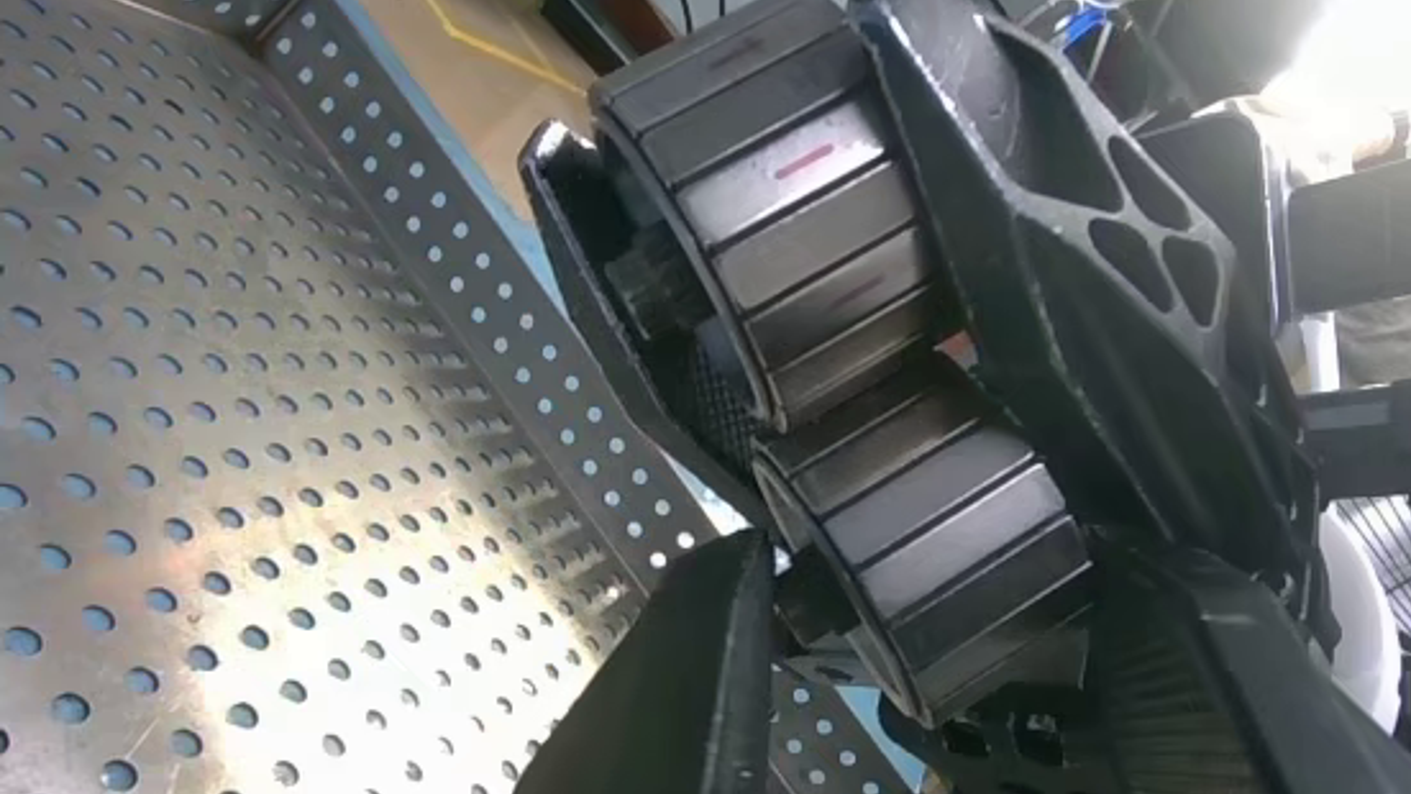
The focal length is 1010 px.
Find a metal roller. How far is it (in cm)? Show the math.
Position in the image: (941, 554)
Edges: (848, 406), (988, 688)
Apparent span = √((988 - 848)² + (688 - 406)²) = 315 px
Real span ≈ 3.0 cm
Depth = focal length · real span / apparent span = 1010 · 3.0 / 315 = 9.6 cm
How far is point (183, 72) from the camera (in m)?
0.326
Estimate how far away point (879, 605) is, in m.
0.089
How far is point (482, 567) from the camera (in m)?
0.301
